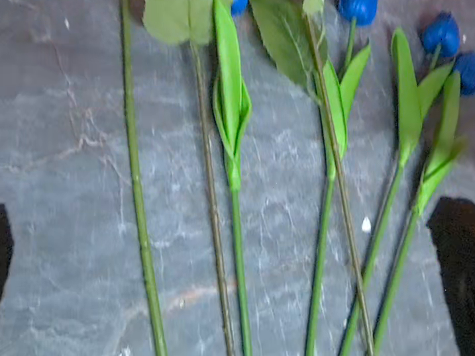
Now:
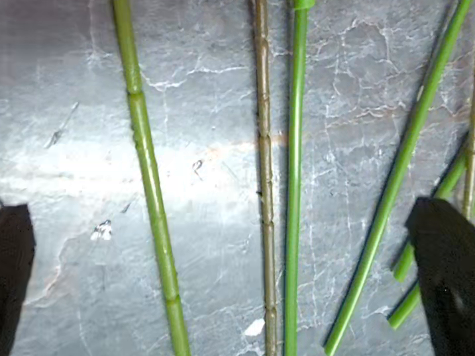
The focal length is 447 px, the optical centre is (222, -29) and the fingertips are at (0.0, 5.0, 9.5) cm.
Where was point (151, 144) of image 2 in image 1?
[154, 279]
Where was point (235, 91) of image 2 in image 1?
[202, 248]
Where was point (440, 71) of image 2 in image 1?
[326, 233]
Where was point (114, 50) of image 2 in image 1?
[133, 220]
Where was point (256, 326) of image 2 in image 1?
out of view
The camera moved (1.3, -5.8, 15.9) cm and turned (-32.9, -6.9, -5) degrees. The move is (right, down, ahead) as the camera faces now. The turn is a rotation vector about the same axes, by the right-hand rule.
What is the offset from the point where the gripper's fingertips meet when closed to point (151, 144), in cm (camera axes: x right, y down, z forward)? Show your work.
Same point in image 1: (154, 279)
Lens distortion: small, but non-square pixels can throw off triangulation
Depth by eye ≈ 15.6 cm
Right of the camera ≈ -2.5 cm
Down from the camera ≈ 5.6 cm
Offset = (right, down, depth) - fingertips = (-2.5, 5.6, 15.6) - (0.0, 5.0, 9.5) = (-2.5, 0.6, 6.1) cm
Between the fingers? no
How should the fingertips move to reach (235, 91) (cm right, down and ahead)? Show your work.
Same point in image 1: (202, 248)
Lens distortion: small, but non-square pixels can throw off triangulation
Depth by eye ≈ 16.8 cm
Right of the camera ≈ 0.5 cm
Down from the camera ≈ 4.2 cm
Offset = (right, down, depth) - fingertips = (0.5, 4.2, 16.8) - (0.0, 5.0, 9.5) = (0.5, -0.8, 7.3) cm
Between the fingers? no
